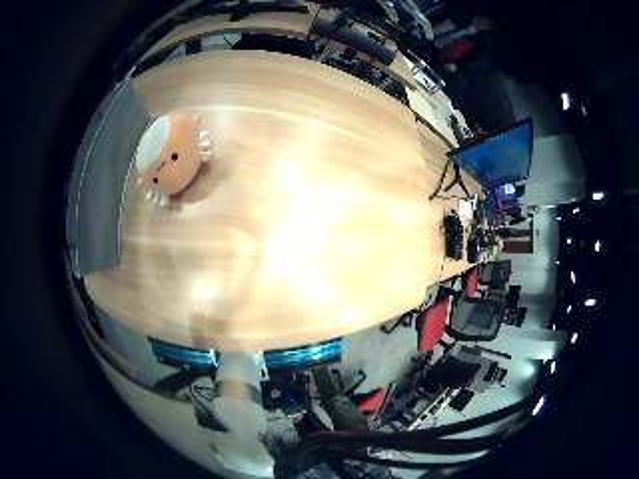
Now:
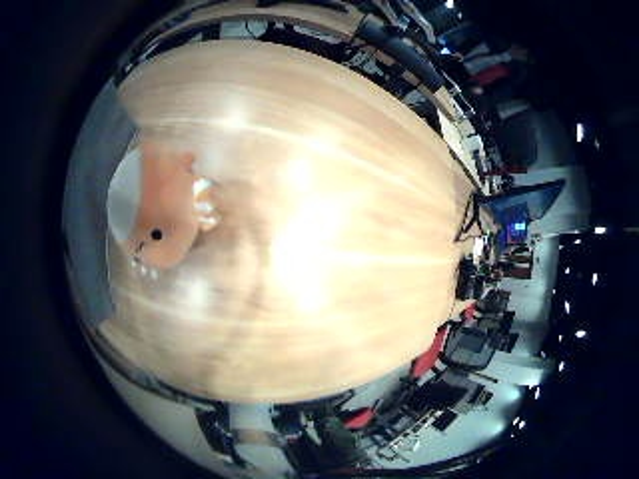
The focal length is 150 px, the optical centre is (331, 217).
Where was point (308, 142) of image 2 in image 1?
[281, 114]
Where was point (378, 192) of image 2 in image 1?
[341, 146]
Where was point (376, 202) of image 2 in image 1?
[340, 153]
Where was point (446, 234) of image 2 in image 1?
[419, 186]
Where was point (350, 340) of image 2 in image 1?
[330, 271]
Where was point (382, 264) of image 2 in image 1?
[351, 201]
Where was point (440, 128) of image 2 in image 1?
[411, 101]
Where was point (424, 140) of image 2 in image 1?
[387, 108]
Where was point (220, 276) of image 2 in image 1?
[219, 207]
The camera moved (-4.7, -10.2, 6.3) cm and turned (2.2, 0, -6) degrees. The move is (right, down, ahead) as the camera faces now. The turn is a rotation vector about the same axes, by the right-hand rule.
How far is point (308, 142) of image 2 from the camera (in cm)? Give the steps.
Match in image 1: (281, 114)
Lens distortion: too large to triangulate
Depth ≈ 21.6 cm
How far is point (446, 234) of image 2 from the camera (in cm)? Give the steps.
Match in image 1: (419, 186)
Lens distortion: too large to triangulate
Depth ≈ 37.5 cm
